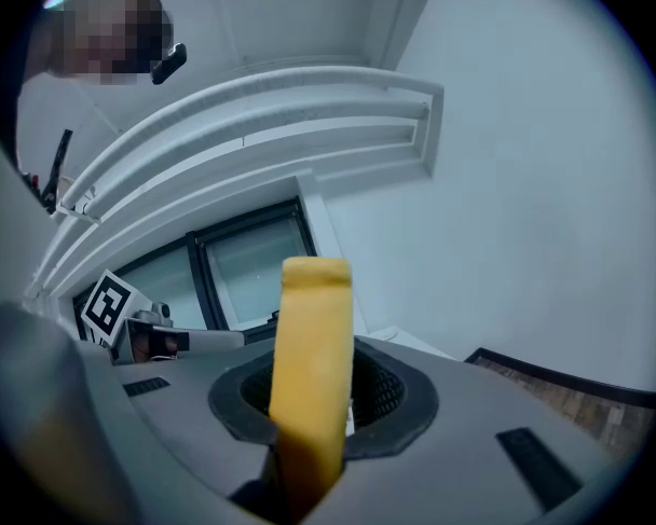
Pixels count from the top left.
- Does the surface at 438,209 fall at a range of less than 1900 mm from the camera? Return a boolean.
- True
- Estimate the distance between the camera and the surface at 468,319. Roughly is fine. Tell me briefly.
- 880 mm.
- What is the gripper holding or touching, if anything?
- It's unclear whether it is holding anything; a yellow upright piece stands in the middle of the view, but it may be part of the gripper itself.
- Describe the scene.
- This is a wide-angle view of an indoor space with pale walls, a dark-framed window and curved white pipes or rails. A yellow upright piece stands in front of a dark, many-sided opening in a grey surface, and a black-and-white square marker is on the left. A person with a blurred face is at the top left.
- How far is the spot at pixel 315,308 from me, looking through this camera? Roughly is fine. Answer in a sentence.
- The depth is 75 mm.
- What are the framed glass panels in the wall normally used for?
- Letting in light and air
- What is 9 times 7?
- 63
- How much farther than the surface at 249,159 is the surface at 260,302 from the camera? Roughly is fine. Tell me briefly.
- by 263 mm
